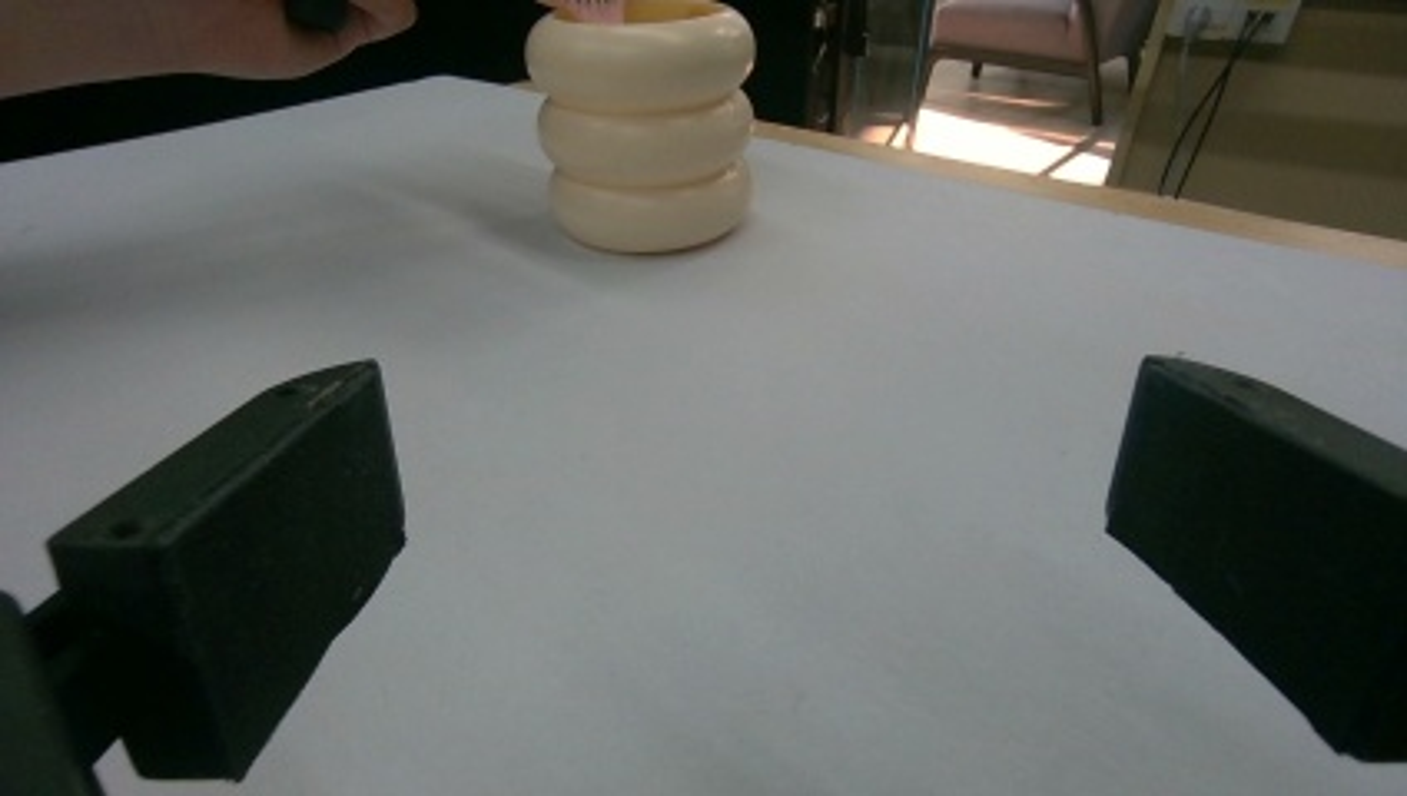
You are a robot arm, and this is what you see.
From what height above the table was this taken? 14.4 cm.
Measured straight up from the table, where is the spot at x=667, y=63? 8.5 cm.
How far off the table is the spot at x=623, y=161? 4.6 cm.
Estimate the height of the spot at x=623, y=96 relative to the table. 7.3 cm.
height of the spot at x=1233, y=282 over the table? 0.0 cm.
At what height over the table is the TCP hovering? 7.3 cm.
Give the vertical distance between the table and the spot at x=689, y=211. 2.1 cm.
